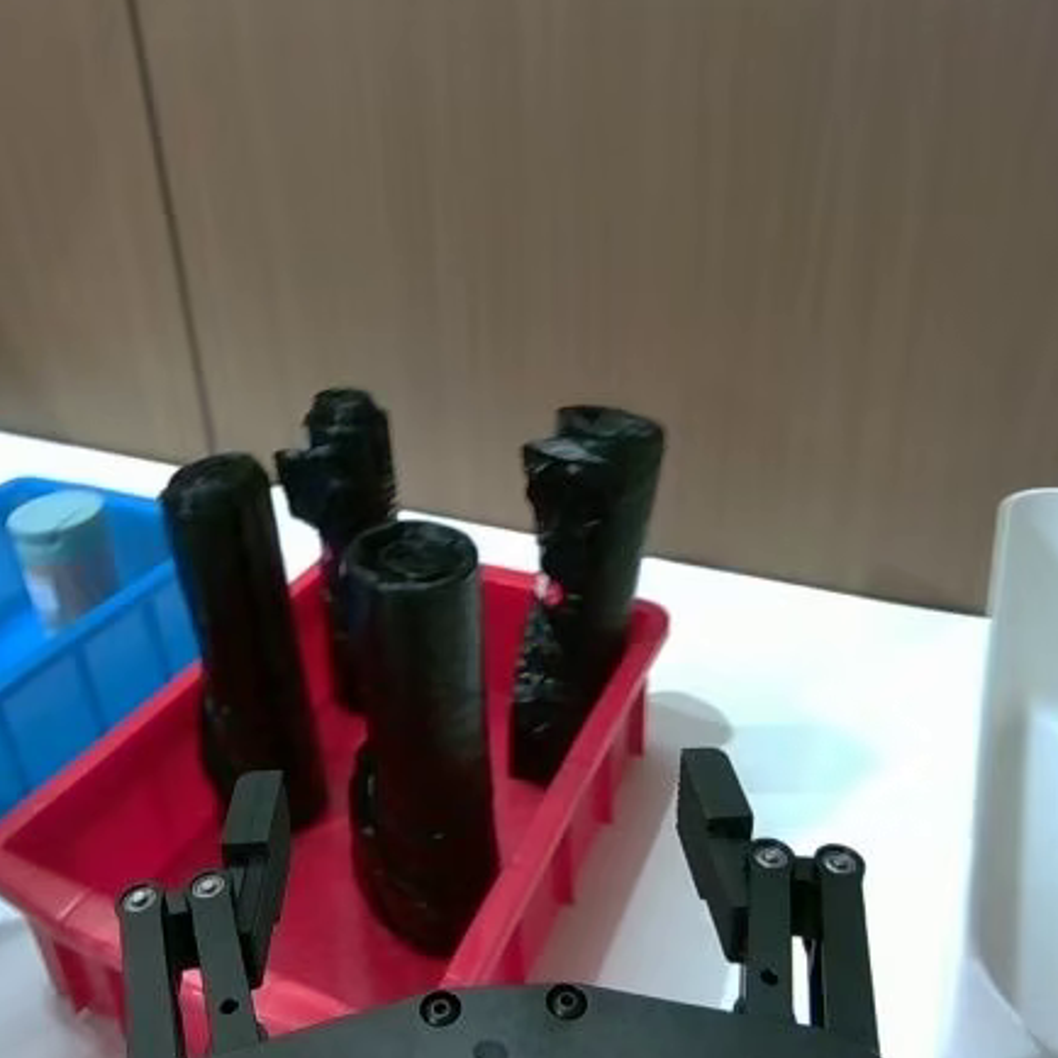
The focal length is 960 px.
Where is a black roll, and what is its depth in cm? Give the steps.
Location: (425, 847)
Edges: (366, 740), (486, 733)
Size in pixels = sqrt((486 - 366)^2 + (740 - 733)^2) = 120 px
Physical size: about 3.9 cm
Depth = focal length * physical size / size in pixels = 960 * 3.9 / 120 = 31.2 cm
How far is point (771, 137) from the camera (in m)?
0.488
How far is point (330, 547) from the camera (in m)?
0.448
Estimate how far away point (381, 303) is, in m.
0.640
